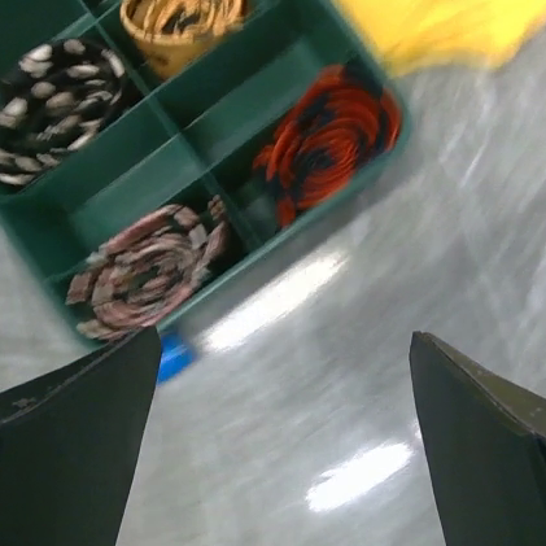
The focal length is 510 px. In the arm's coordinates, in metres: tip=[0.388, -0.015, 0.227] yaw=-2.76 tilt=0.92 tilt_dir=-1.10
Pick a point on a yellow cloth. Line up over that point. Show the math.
Yellow cloth: at (423, 14)
Where the gripper would land: (334, 316)
Gap right in the image ≈ 0.059 m
Gap up in the image ≈ 0.198 m
Image right, in the arm's axes = (cos(yaw), sin(yaw)) = (cos(-2.76), sin(-2.76)) = (-0.928, -0.372)
Image up, in the arm's axes = (-sin(yaw), cos(yaw)) = (0.372, -0.928)
Move = gap right · image right + gap up · image up = 0.059 · (-0.928, -0.372) + 0.198 · (0.372, -0.928) = (0.019, -0.206) m
Goal = tip + move = (0.388, -0.015) + (0.019, -0.206) = (0.407, -0.221) m
Distance to move = √(0.019² + (-0.206)²) = 0.207 m
Lined up to begin with (within 0.02 m)? 0.207 ≥ 0.02, so no
